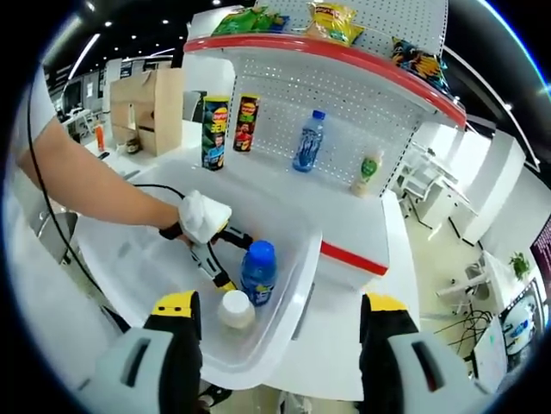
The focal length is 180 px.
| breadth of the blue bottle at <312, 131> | 6.5 centimeters |
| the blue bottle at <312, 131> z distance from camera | 51.7 centimeters |
